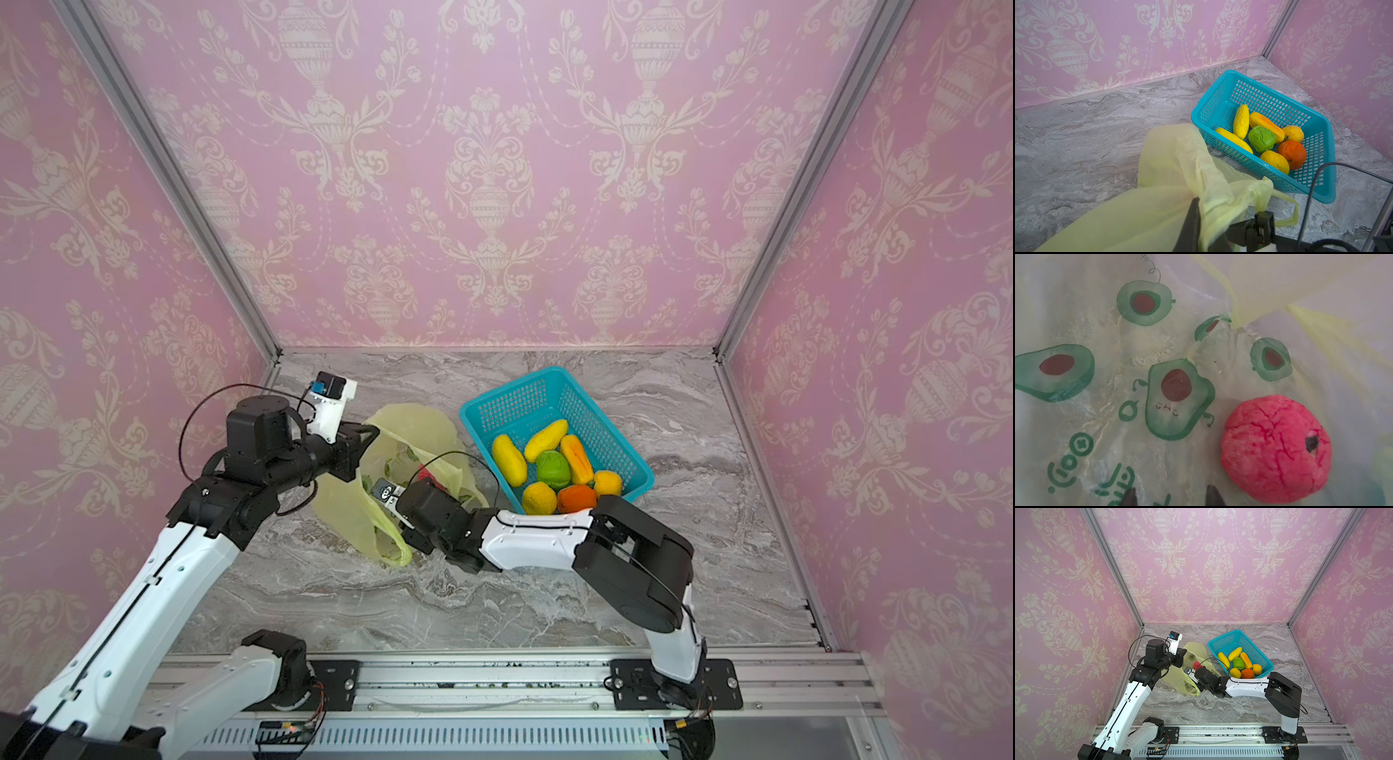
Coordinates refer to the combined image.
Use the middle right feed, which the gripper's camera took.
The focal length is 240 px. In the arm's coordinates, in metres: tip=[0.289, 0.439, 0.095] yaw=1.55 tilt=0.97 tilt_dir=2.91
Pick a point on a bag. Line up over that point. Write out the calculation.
Bag: pixel (1086, 343)
Where the gripper would land: (1133, 497)
Gap right in the picture ~ -0.045 m
Gap up in the picture ~ 0.105 m
Picture right, in the arm's axes = (cos(yaw), sin(yaw)) = (cos(1.55), sin(1.55)) = (0.021, 1.000)
Picture up, in the arm's axes = (-sin(yaw), cos(yaw)) = (-1.000, 0.021)
Move = gap right * picture right + gap up * picture up = -0.045 * (0.021, 1.000) + 0.105 * (-1.000, 0.021) = (-0.106, -0.043) m
Target = tip + move = (0.289, 0.439) + (-0.106, -0.043) = (0.183, 0.396) m
Length of the move = sqrt((-0.106)**2 + (-0.043)**2) = 0.114 m
Lined up already (within 0.02 m)? 0.114 >= 0.02, so no
